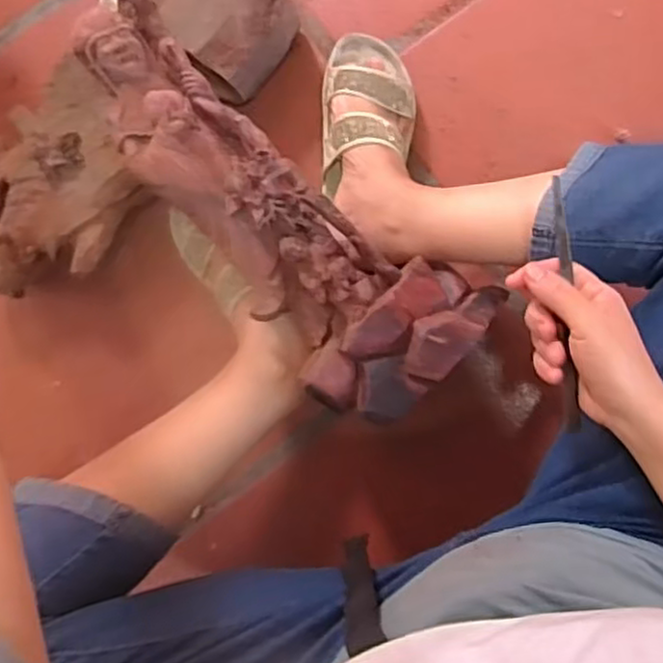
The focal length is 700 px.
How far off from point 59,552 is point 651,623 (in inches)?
15.49

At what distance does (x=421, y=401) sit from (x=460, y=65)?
1.143 feet

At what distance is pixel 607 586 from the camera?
408 mm

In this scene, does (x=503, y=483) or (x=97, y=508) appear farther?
(x=503, y=483)

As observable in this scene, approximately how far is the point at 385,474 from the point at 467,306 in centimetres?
21.3

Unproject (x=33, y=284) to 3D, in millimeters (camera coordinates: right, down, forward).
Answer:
(-284, -50, 756)

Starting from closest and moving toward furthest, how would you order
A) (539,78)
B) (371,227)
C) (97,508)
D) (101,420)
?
1. (97,508)
2. (371,227)
3. (539,78)
4. (101,420)

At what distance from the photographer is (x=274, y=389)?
0.606 meters

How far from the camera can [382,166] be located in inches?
23.87

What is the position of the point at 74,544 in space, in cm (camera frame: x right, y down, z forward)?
(-16.7, 14.2, 53.2)

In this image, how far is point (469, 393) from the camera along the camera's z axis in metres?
0.701

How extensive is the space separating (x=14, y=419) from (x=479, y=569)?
0.504 metres

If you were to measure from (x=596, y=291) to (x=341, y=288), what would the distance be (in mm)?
195

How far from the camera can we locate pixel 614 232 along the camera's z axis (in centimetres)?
49.9

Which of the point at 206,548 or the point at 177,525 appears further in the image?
the point at 206,548

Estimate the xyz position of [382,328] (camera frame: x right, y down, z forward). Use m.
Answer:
(0.042, -0.004, 0.550)

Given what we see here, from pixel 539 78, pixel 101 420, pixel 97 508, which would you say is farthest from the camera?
pixel 101 420

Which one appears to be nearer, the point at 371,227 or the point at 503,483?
the point at 371,227

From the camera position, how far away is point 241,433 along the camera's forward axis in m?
0.601

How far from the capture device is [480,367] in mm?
696

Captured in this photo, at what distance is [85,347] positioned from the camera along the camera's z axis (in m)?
0.758

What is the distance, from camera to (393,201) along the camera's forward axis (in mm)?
595

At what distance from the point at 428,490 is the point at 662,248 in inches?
13.56
